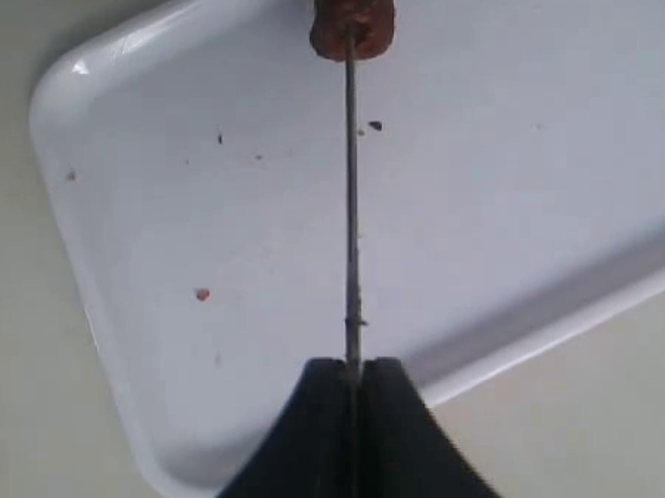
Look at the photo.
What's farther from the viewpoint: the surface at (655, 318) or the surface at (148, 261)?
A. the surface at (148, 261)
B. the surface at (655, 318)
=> A
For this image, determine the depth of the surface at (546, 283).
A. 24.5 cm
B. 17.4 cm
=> A
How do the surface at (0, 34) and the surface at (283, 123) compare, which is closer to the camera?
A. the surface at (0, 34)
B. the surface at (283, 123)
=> B
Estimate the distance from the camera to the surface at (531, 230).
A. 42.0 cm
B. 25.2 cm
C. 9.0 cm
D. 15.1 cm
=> B
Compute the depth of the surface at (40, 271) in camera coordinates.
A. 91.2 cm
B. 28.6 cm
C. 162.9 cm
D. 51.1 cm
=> B
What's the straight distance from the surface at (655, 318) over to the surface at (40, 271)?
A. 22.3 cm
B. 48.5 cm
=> A
